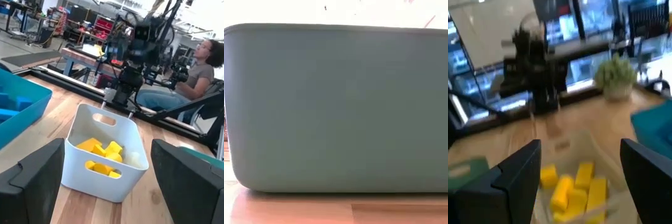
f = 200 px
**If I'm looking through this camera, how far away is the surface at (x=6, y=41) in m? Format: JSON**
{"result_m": 4.10}

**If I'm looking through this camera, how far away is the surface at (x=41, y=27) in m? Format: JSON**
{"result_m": 4.17}

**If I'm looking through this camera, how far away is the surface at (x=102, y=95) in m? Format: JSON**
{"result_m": 0.81}

